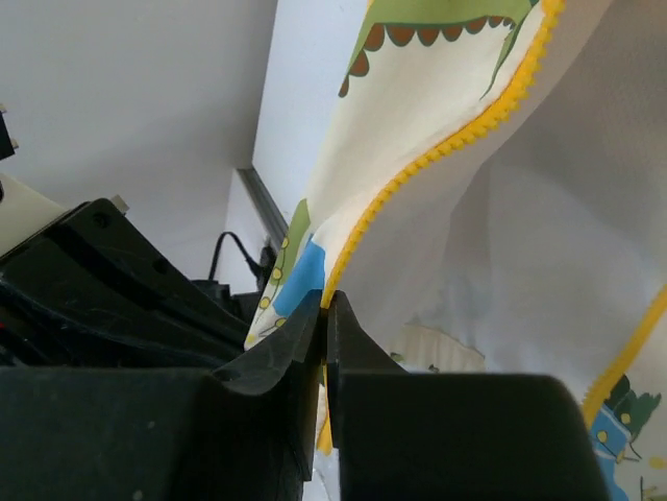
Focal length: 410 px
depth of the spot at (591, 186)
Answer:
16.6 centimeters.
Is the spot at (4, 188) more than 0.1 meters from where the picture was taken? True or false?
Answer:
True.
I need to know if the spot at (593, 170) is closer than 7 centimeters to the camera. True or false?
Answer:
False.
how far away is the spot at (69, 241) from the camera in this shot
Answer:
17.3 centimeters.
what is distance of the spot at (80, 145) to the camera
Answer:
57.2 centimeters.
